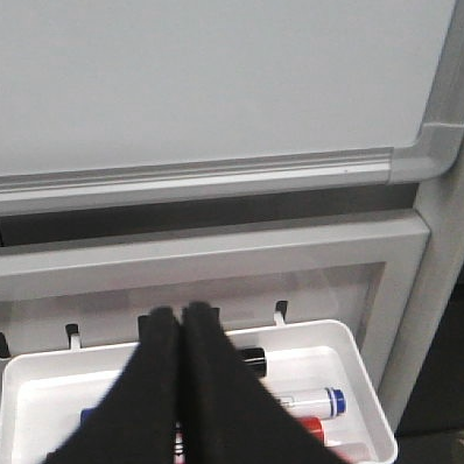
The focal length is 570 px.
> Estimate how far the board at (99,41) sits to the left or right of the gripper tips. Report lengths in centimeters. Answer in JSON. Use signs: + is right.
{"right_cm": -3.0}
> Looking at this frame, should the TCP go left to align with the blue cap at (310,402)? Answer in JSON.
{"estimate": false}
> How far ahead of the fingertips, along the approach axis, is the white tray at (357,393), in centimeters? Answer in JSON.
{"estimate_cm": 15.9}
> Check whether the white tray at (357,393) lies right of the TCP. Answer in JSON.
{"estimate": true}
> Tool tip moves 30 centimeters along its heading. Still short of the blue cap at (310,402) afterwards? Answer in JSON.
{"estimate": false}
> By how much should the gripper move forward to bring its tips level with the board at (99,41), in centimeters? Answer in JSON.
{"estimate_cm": 12.1}
